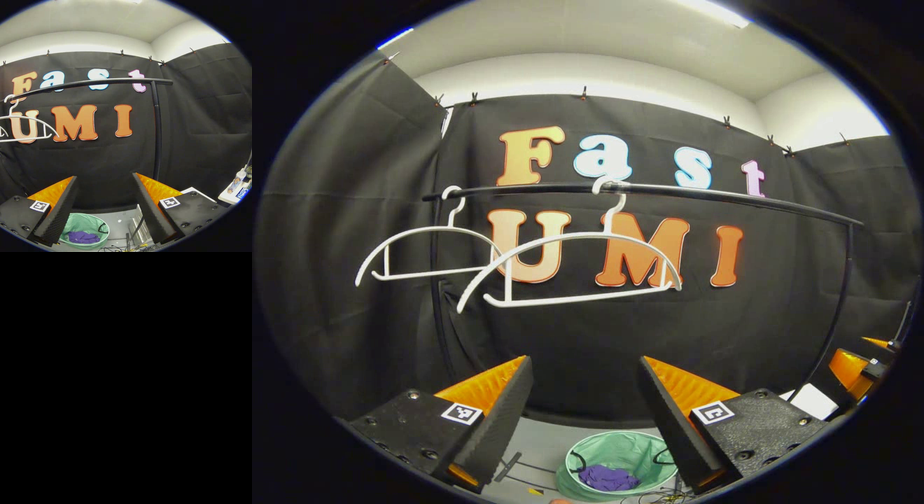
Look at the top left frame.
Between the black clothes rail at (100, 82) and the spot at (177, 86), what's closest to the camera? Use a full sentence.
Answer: Out of the black clothes rail at (100, 82) and the spot at (177, 86), closest to the camera is the black clothes rail at (100, 82).
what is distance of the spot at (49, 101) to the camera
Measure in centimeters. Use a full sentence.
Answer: Measured from the camera, the spot at (49, 101) is 75.2 centimeters away.
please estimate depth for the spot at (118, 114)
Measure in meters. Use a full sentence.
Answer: In this image, the depth of the spot at (118, 114) is roughly 0.957 meters.
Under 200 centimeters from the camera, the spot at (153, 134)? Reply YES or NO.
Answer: YES
